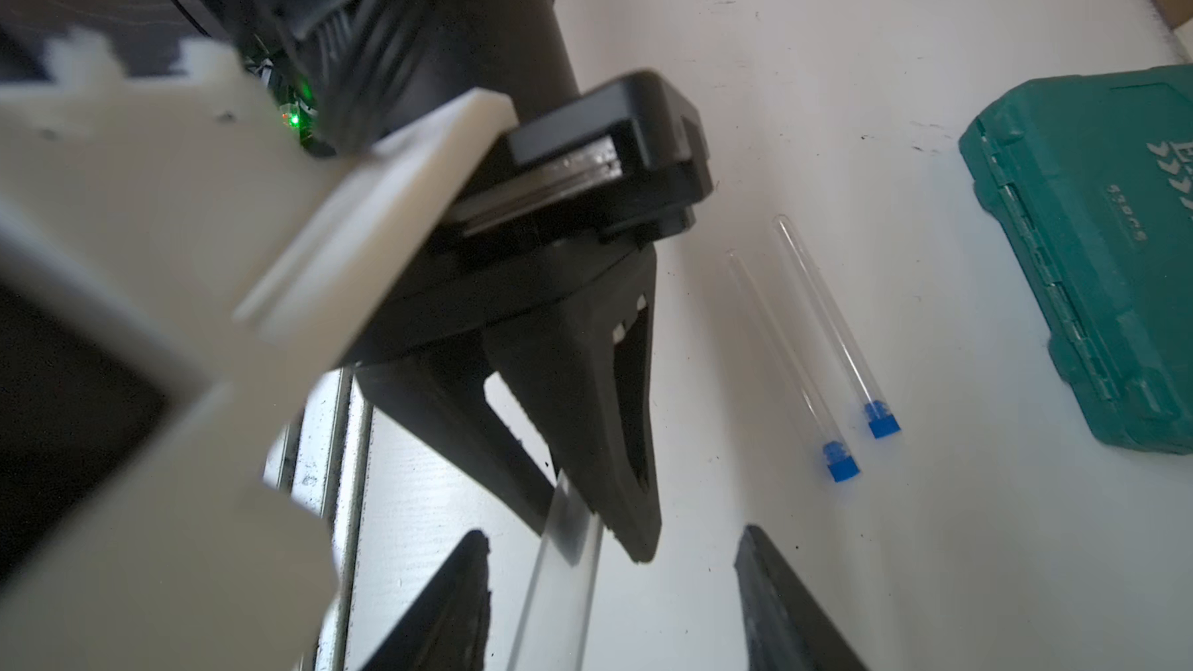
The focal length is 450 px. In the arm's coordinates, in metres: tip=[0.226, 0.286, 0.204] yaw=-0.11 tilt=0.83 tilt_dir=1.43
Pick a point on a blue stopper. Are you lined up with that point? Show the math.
Blue stopper: pixel (880, 424)
Where the gripper would land if it went straight down: (606, 550)
Error right in the picture ~ 0.180 m
Error up in the picture ~ 0.049 m
Picture right, in the arm's axes = (cos(yaw), sin(yaw)) = (cos(-0.11), sin(-0.11)) = (0.994, -0.110)
Picture up, in the arm's axes = (-sin(yaw), cos(yaw)) = (0.110, 0.994)
Move = error right * picture right + error up * picture up = 0.180 * (0.994, -0.110) + 0.049 * (0.110, 0.994) = (0.184, 0.029) m
Target = tip + move = (0.226, 0.286) + (0.184, 0.029) = (0.410, 0.315) m
Length of the move = sqrt(0.184**2 + 0.029**2) = 0.186 m
Lined up (within 0.02 m)? 0.186 >= 0.02, so no
